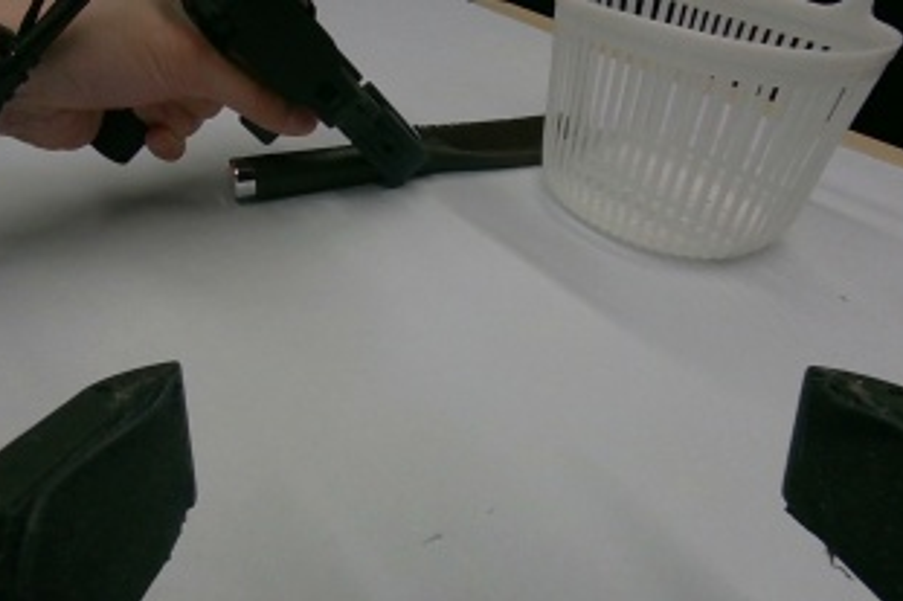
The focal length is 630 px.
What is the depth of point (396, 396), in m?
0.216
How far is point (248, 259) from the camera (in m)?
0.271
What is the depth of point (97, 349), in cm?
22.4
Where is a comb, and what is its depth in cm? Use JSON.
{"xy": [460, 149], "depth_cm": 34.1}
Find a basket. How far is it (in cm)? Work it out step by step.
Location: (704, 132)
Edge pixels: (544, 130), (846, 130)
Size in the image = 846 - 544 = 302 px
Real size: about 12.6 cm
Distance = focal length * real size / size in the image = 630 * 12.6 / 302 = 26.3 cm
